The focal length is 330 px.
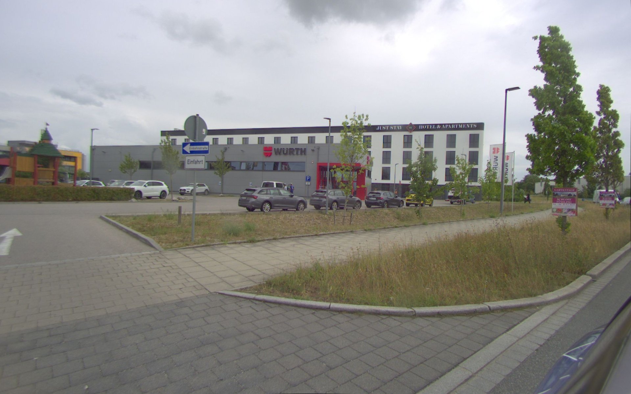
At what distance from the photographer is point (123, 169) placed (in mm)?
43859

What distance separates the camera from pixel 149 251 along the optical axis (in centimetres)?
650

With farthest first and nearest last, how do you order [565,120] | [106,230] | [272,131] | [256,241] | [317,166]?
1. [272,131]
2. [317,166]
3. [565,120]
4. [106,230]
5. [256,241]

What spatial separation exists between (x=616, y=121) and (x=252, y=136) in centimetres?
6652

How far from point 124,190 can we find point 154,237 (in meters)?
21.7

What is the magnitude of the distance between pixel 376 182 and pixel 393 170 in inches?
160

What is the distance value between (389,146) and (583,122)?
58041 mm

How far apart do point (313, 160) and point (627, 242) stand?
3294 centimetres

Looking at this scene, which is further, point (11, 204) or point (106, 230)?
point (11, 204)

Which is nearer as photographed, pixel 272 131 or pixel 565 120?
pixel 565 120

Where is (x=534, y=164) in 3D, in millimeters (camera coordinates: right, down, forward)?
(7430, -931, 10842)

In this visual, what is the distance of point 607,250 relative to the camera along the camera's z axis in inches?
304

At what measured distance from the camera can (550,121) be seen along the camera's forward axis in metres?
9.97

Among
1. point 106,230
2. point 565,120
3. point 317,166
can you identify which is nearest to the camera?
point 106,230

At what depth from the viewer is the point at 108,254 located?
606 centimetres

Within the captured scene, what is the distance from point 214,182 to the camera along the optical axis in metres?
44.9

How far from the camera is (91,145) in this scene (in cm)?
5159

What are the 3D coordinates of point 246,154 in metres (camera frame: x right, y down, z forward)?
(-8.59, -4.97, 43.38)

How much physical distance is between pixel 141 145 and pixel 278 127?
3218 cm

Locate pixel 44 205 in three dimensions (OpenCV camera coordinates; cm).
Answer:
(-1613, 69, 1973)

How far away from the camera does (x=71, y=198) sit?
74.4 ft

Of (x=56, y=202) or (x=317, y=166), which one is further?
(x=317, y=166)

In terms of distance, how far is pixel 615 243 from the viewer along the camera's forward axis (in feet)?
28.1
